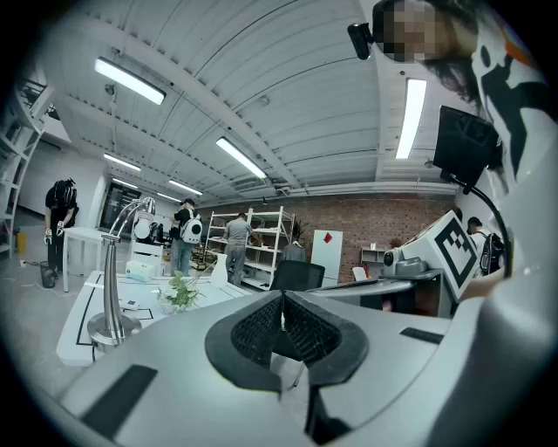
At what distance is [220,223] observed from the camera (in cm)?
467.0

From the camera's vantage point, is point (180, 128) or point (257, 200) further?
point (257, 200)

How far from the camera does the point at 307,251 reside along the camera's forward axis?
9.936ft

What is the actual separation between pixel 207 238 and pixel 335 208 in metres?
4.072

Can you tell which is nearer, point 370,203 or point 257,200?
point 370,203

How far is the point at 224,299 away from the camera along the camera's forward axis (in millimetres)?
579

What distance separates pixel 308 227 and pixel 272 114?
2438mm

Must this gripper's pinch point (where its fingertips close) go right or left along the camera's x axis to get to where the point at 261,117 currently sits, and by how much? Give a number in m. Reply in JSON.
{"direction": "left", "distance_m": 0.300}

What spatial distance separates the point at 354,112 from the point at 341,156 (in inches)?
37.04

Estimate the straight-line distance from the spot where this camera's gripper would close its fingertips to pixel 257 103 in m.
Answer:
2.197

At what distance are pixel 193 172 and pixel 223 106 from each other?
2827mm

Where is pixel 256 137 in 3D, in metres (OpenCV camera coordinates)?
(-0.424, -1.510, 2.024)

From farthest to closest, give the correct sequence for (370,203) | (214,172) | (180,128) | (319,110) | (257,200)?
(257,200) > (214,172) > (370,203) > (180,128) > (319,110)

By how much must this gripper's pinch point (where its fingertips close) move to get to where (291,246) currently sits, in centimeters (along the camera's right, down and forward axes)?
(21.1, 41.5, 264.9)

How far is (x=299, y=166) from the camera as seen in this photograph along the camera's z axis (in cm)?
282.1

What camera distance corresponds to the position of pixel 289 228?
134.99 inches

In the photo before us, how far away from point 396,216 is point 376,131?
174.5cm

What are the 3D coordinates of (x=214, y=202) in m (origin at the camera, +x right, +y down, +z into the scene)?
(-2.876, -0.975, 5.326)

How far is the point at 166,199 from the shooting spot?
4.551m

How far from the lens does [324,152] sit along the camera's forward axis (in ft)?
7.420

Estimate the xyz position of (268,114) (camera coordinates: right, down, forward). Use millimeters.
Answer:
(-195, -1623, 1614)

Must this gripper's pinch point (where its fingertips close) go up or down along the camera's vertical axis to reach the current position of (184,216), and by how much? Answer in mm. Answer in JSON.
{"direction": "up", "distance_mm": 183}

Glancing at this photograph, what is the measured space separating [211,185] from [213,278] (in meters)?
4.602

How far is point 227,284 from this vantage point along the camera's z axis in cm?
78.8

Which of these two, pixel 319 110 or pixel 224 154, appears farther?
pixel 224 154

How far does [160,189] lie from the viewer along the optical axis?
14.111 feet

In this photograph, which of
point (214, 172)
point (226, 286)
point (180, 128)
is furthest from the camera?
point (214, 172)
